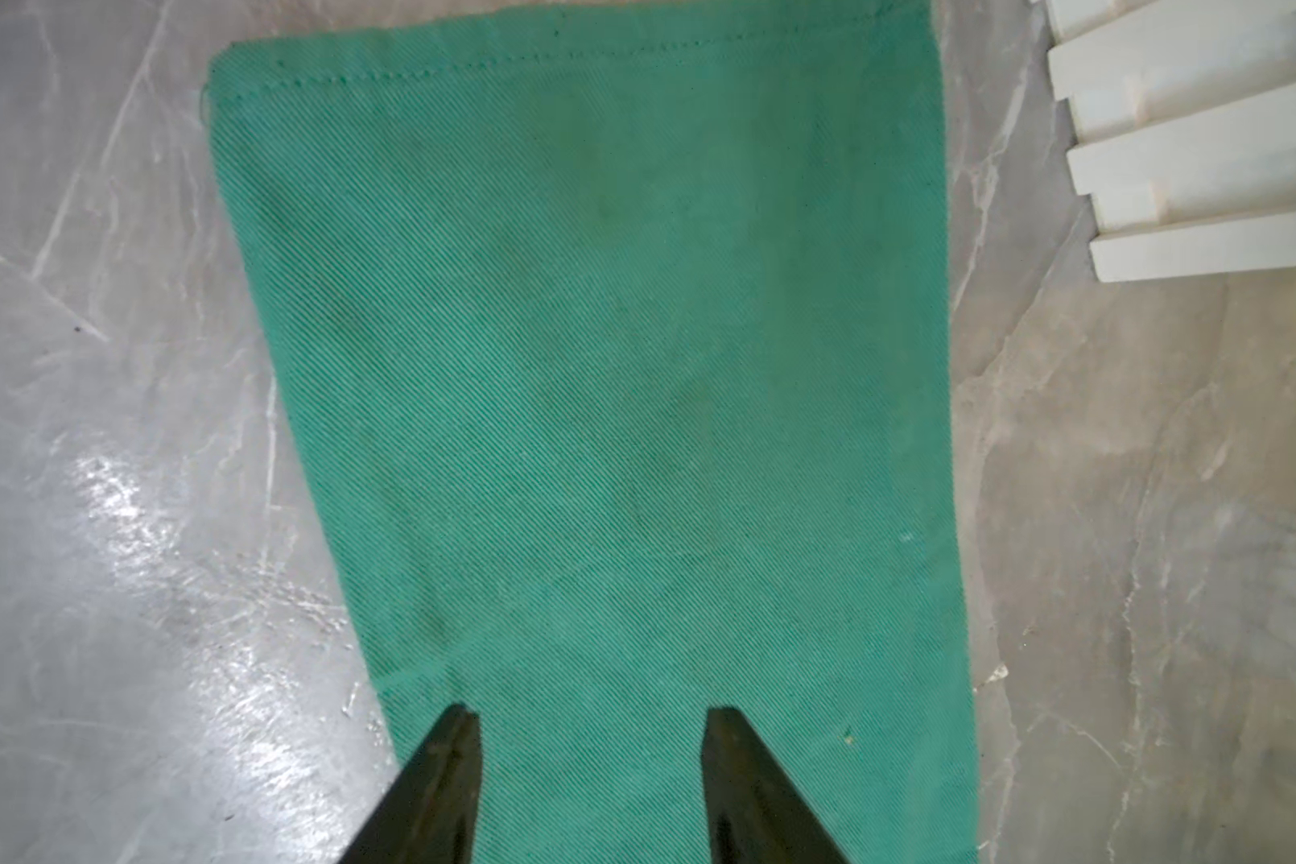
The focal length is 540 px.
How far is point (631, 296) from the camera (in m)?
0.177
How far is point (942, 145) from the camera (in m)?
0.200
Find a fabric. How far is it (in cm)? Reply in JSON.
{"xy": [592, 226], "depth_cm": 17.0}
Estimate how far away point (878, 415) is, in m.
0.210
